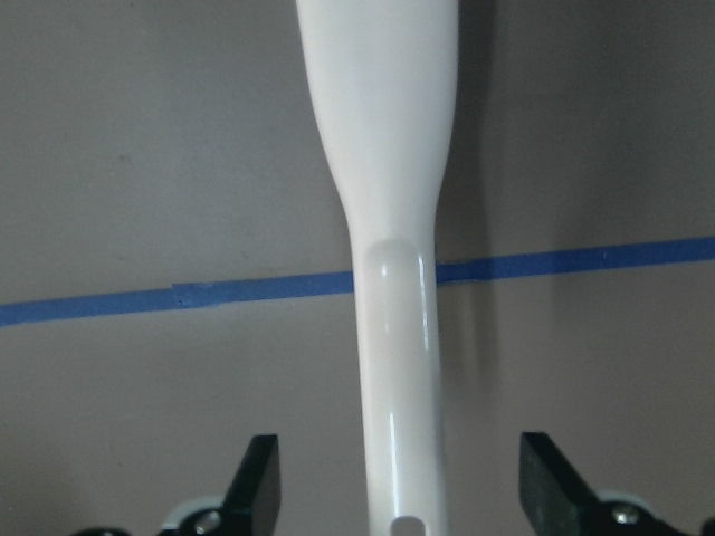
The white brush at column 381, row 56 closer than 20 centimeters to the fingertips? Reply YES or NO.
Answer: YES
